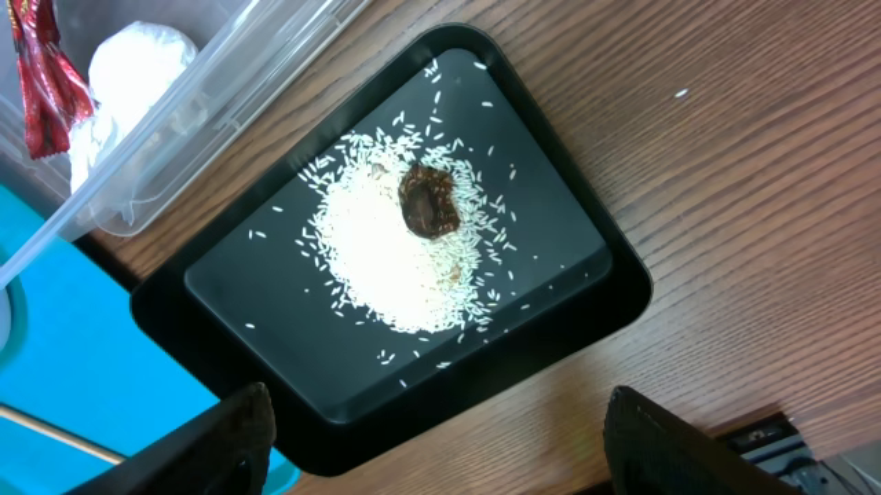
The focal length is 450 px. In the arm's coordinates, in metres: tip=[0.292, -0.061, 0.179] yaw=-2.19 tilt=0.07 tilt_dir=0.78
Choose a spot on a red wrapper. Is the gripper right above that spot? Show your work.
Red wrapper: pixel (57, 101)
Going straight down, the gripper lands at: (458, 179)
Gap right in the image ≈ -0.211 m
Gap up in the image ≈ 0.046 m
Image right, in the arm's axes = (cos(yaw), sin(yaw)) = (cos(-2.19), sin(-2.19)) = (-0.580, -0.814)
Image up, in the arm's axes = (-sin(yaw), cos(yaw)) = (0.814, -0.580)
Move = gap right * image right + gap up * image up = -0.211 * (-0.580, -0.814) + 0.046 * (0.814, -0.580) = (0.160, 0.145) m
Goal = tip + move = (0.292, -0.061) + (0.160, 0.145) = (0.452, 0.084) m
Distance to move = sqrt(0.160^2 + 0.145^2) = 0.216 m
Lined up (within 0.02 m)? 0.216 >= 0.02, so no
